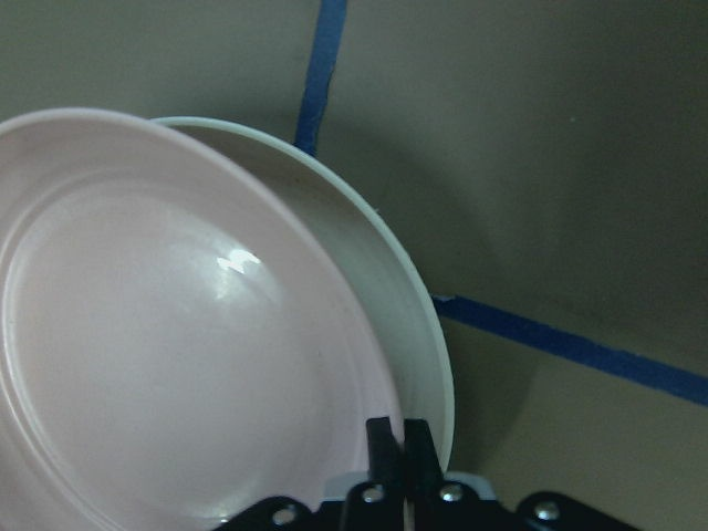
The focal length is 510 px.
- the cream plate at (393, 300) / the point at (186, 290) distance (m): 0.07
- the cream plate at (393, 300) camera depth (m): 0.17
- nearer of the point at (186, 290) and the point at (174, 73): point at (186, 290)
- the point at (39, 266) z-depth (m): 0.17
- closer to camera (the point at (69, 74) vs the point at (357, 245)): point at (357, 245)
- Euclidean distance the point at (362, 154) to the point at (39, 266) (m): 0.12
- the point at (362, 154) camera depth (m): 0.19
